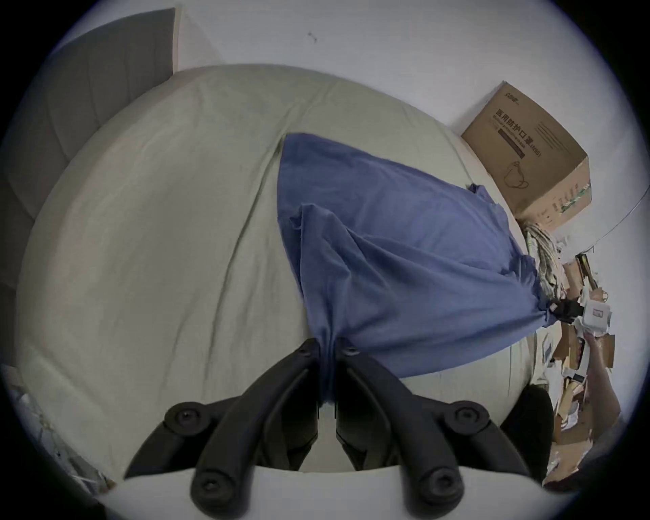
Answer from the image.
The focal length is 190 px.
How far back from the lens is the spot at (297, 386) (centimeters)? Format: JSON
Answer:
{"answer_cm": 6.6}
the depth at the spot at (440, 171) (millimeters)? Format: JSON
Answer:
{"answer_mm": 375}
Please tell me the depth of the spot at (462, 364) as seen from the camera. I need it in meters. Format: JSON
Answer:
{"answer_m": 0.175}
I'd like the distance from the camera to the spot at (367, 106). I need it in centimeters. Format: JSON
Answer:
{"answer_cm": 43.5}
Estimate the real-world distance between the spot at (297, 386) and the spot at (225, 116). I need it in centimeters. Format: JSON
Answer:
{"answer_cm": 39.3}
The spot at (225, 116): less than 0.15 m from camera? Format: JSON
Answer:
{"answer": false}
